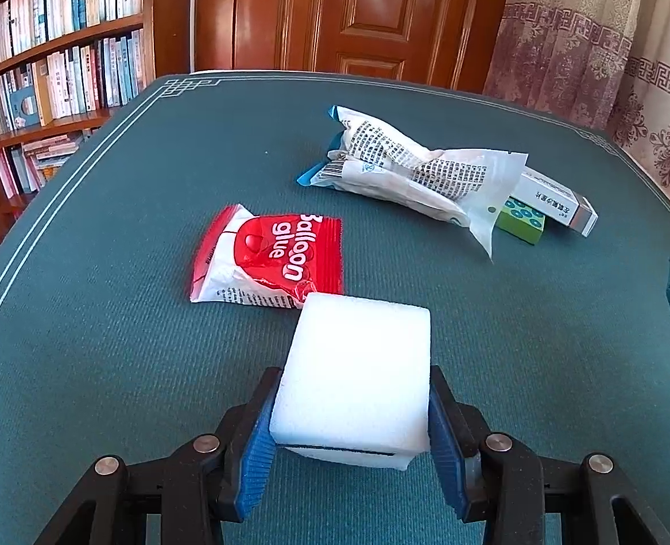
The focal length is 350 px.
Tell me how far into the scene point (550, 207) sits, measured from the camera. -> It's 22.4 cm away.
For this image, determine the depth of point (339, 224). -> Close to 18.7 cm.
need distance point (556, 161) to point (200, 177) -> Roughly 37.6 cm in a straight line.
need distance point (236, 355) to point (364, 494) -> I'd say 8.1 cm.
